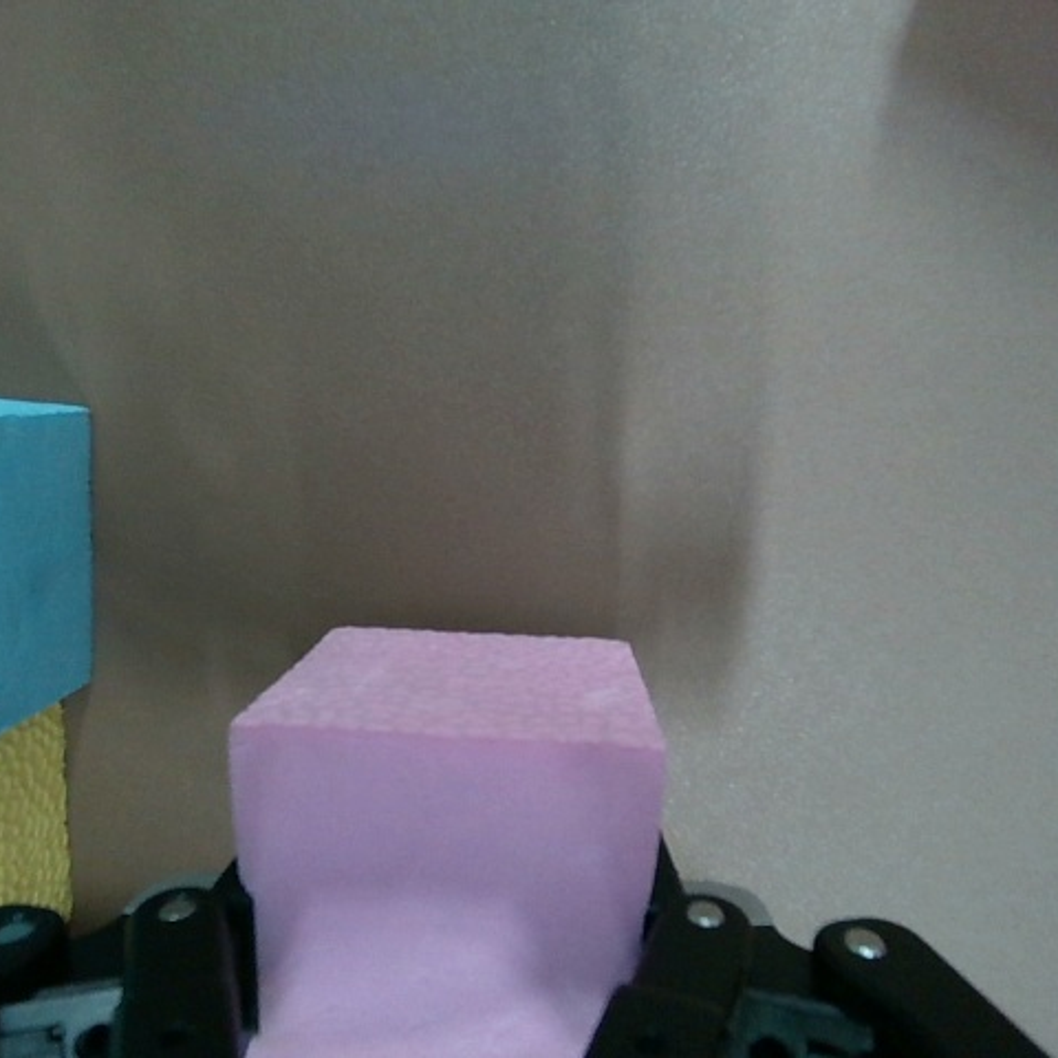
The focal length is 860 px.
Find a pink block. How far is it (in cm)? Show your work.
Pixel: (448, 792)
Endpoints: (239, 843), (655, 843)
Apparent size = 655 - 239 = 416 px
Actual size ≈ 5.5 cm
Distance from the camera = focal length · actual size / apparent size = 860 · 5.5 / 416 = 11.4 cm
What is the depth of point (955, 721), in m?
0.18
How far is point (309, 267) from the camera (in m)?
0.17
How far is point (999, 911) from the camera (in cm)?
18.3
